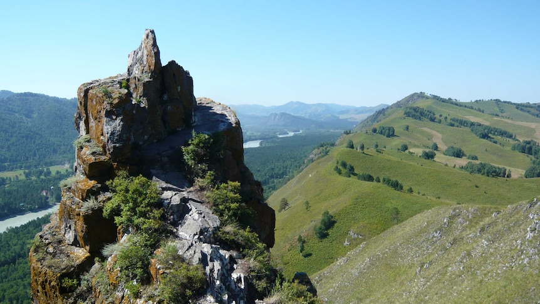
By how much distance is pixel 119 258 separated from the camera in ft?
39.4

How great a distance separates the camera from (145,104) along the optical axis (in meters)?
17.9

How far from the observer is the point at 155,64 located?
18.6 m

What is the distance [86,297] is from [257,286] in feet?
25.6

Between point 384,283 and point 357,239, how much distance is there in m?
27.1

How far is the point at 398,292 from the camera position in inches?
1485

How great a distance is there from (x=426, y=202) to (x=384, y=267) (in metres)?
40.8

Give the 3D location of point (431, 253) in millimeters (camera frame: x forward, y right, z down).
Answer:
(42094, 21983, 13830)

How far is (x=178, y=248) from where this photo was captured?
12.2 metres

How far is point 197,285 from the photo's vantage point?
10742mm

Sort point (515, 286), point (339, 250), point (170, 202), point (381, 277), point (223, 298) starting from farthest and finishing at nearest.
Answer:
point (339, 250) > point (381, 277) > point (515, 286) > point (170, 202) > point (223, 298)

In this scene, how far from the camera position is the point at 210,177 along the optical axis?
16953 mm

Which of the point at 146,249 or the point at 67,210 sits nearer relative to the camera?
the point at 146,249

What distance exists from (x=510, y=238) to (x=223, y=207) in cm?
3459

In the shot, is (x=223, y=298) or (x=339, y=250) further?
(x=339, y=250)

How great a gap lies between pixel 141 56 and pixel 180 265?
47.4 ft

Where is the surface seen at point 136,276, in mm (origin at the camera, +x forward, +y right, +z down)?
(11867, -5115, 4766)

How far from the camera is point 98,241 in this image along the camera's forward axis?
14.8 metres

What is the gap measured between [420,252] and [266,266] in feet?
128

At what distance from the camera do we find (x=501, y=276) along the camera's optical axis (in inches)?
1188

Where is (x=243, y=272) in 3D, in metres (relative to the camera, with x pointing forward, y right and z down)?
(12.52, -1.08, 4.90)

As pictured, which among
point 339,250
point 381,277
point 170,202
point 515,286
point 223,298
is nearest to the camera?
point 223,298

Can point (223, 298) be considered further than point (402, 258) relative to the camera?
No
